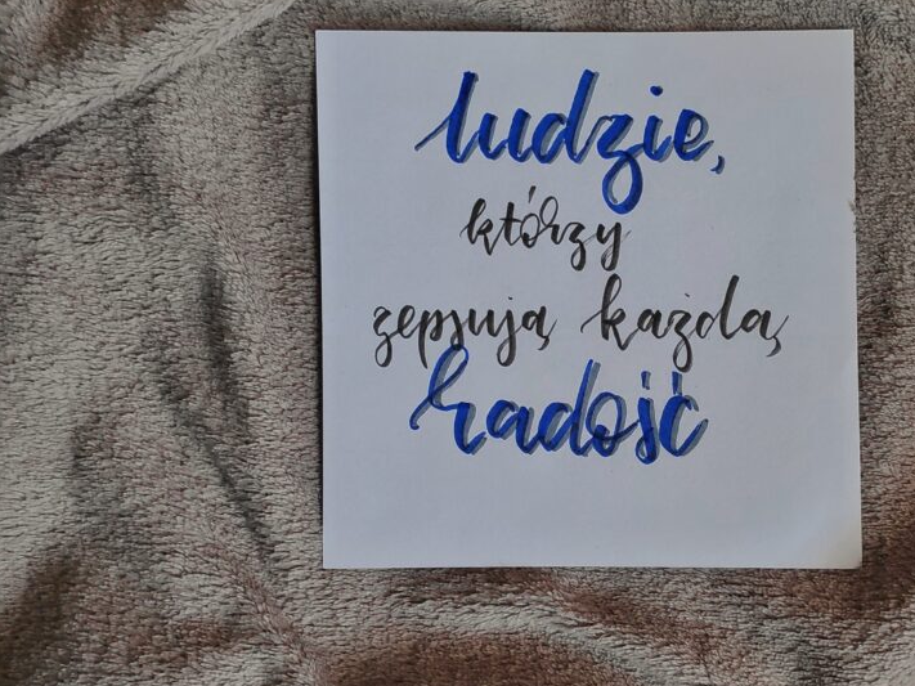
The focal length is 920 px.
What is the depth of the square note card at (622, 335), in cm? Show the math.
Edge pixels: (319, 301), (858, 301)
True span ~ 8.9 cm
Apparent span = 858 - 319 = 539 px
Distance from the camera = focal length * true span / apparent span = 920 * 8.9 / 539 = 15.2 cm
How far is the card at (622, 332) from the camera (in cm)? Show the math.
Edge pixels: (319, 299), (858, 299)
True span ~ 8.9 cm
Apparent span = 858 - 319 = 539 px
Distance from the camera = focal length * true span / apparent span = 920 * 8.9 / 539 = 15.2 cm
